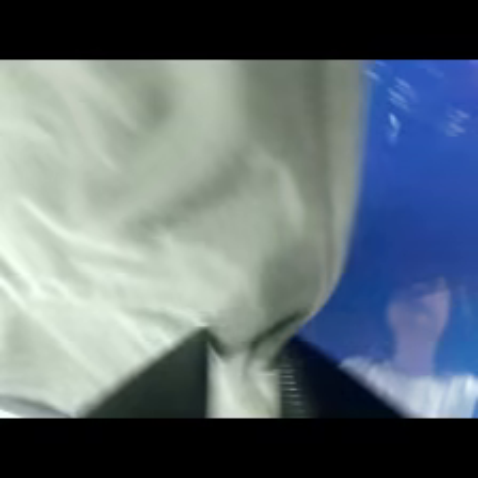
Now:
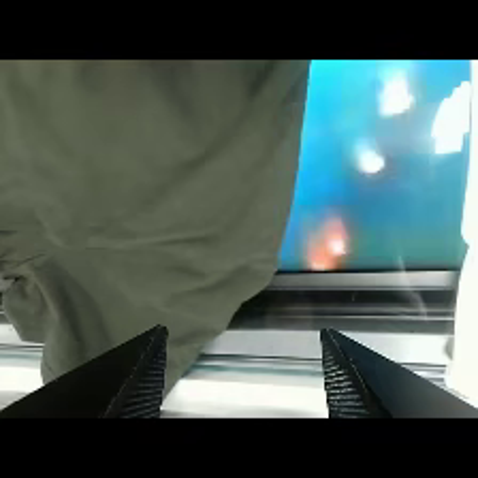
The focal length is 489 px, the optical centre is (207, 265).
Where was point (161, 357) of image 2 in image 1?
on the gripper
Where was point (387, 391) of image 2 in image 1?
on the gripper
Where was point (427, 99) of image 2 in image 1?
out of view
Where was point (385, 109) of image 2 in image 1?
out of view
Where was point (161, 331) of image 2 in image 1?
on the gripper
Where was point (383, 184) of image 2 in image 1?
out of view
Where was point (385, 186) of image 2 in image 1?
out of view
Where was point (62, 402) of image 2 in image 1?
on the gripper
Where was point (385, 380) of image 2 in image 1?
on the gripper
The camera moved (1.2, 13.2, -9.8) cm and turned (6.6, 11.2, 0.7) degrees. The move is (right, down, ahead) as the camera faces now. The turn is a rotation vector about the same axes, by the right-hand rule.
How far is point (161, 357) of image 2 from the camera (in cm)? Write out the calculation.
Same point in image 1: it moves with the camera, so can't triangulate
Depth by eye ≈ 16.0 cm
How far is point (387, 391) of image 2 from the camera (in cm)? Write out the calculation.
Same point in image 1: it moves with the camera, so can't triangulate
Depth by eye ≈ 11.6 cm
